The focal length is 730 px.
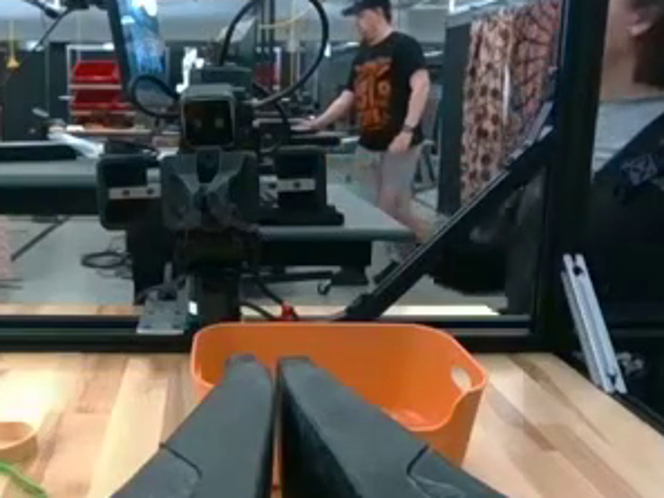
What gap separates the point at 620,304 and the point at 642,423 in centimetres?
26.4

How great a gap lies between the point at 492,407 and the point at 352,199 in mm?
751

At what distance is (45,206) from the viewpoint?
1.084m

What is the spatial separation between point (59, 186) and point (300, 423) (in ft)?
3.550

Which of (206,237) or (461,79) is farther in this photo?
(461,79)

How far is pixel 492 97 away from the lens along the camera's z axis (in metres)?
5.261

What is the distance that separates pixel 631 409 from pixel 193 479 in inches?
26.67

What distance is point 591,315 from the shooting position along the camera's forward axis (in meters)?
0.761

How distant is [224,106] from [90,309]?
1.203 feet

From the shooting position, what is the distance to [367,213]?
1.274 metres

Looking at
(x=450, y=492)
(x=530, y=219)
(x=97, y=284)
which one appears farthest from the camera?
(x=97, y=284)

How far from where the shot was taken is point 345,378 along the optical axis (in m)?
0.616

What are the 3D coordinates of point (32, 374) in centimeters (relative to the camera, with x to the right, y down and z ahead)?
(-28.7, 12.1, 65.9)

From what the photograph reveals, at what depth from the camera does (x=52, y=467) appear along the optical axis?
0.498 metres

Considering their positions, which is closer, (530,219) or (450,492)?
(450,492)

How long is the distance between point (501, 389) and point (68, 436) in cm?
39.6

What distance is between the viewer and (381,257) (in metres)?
1.187

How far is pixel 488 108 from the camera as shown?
5306 mm

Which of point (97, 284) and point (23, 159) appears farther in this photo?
point (97, 284)

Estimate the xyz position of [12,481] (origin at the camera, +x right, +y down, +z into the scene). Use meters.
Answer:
(-0.223, 0.164, 0.476)

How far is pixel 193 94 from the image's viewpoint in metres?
0.594

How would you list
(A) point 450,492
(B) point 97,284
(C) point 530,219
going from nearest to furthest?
1. (A) point 450,492
2. (C) point 530,219
3. (B) point 97,284

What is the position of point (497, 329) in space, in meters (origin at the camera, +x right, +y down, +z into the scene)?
(0.175, 0.088, 0.830)
